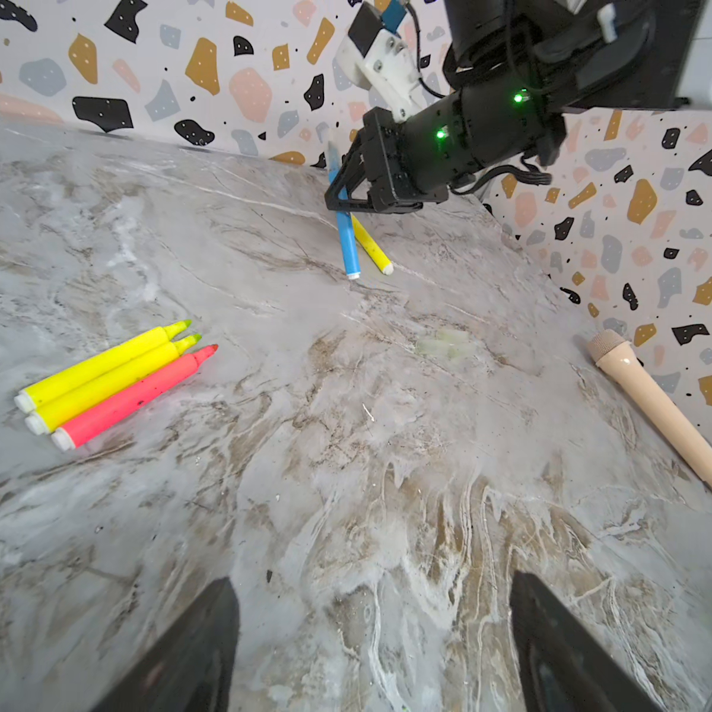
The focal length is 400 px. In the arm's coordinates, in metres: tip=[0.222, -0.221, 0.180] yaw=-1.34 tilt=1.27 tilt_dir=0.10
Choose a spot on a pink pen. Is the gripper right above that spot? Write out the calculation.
Pink pen: at (101, 416)
Where the gripper would land: (244, 709)
Error right in the picture ~ -0.120 m
Error up in the picture ~ 0.130 m
Picture right, in the arm's axes = (cos(yaw), sin(yaw)) = (cos(-1.34), sin(-1.34)) = (0.229, -0.973)
Picture up, in the arm's axes = (-sin(yaw), cos(yaw)) = (0.973, 0.229)
Move = error right * picture right + error up * picture up = -0.120 * (0.229, -0.973) + 0.130 * (0.973, 0.229) = (0.099, 0.147) m
New position = tip + move = (0.222, -0.221) + (0.099, 0.147) = (0.321, -0.074) m
Length of the move = sqrt(0.099**2 + 0.147**2) = 0.177 m
Lined up (within 0.02 m)? 0.177 >= 0.02, so no
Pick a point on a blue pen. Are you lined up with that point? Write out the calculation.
Blue pen: at (346, 233)
Where the gripper would land: (244, 709)
Error right in the picture ~ 0.016 m
Error up in the picture ~ 0.378 m
Picture right, in the arm's axes = (cos(yaw), sin(yaw)) = (cos(-1.34), sin(-1.34)) = (0.229, -0.973)
Picture up, in the arm's axes = (-sin(yaw), cos(yaw)) = (0.973, 0.229)
Move = error right * picture right + error up * picture up = 0.016 * (0.229, -0.973) + 0.378 * (0.973, 0.229) = (0.371, 0.071) m
New position = tip + move = (0.222, -0.221) + (0.371, 0.071) = (0.593, -0.150) m
Length of the move = sqrt(0.371**2 + 0.071**2) = 0.378 m
Lined up (within 0.02 m)? 0.378 >= 0.02, so no
